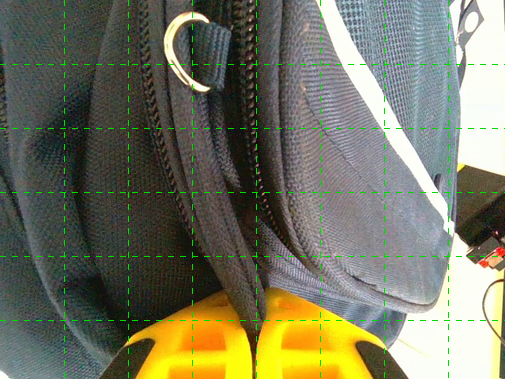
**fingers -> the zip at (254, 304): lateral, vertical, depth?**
left 0.0 inches, up 0.6 inches, back 0.6 inches

